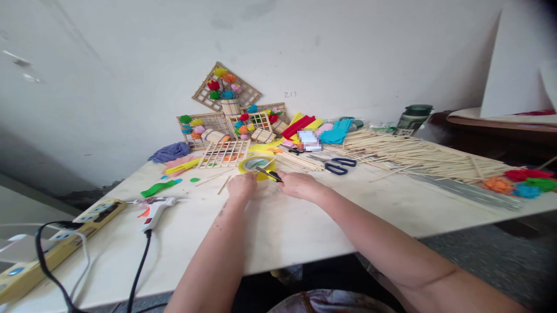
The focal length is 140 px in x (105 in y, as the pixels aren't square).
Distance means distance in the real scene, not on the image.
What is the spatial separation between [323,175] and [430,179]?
0.274 meters

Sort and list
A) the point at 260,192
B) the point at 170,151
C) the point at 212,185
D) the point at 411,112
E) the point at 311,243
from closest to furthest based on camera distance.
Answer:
the point at 311,243 < the point at 260,192 < the point at 212,185 < the point at 411,112 < the point at 170,151

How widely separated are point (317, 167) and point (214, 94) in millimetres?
571

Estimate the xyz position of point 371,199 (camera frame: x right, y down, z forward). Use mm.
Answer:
(235, 142, 326)

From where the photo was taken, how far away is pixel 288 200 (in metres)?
0.351

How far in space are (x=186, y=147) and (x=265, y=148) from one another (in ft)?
1.281

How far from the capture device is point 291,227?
27.8cm

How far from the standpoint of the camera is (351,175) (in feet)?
1.361

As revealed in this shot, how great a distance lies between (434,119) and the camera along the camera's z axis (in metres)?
0.930

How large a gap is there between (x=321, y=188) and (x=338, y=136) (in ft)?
1.488

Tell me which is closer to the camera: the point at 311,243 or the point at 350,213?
the point at 350,213

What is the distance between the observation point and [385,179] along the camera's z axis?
0.387 m

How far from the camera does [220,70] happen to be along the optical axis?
1.743 ft

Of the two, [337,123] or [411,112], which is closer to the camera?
[411,112]

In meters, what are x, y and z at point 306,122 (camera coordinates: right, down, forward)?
(0.169, -0.226, 0.700)

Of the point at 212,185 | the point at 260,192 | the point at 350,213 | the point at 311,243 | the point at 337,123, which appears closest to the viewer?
the point at 350,213

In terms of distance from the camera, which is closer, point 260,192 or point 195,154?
point 260,192

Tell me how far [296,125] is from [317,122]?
0.134 meters

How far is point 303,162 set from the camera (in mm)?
498

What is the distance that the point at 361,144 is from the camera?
531 mm

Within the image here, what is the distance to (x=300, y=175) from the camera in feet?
0.988

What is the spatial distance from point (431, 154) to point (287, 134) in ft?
1.643

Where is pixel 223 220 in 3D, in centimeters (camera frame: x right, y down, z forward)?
(-9.3, 16.0, 25.0)
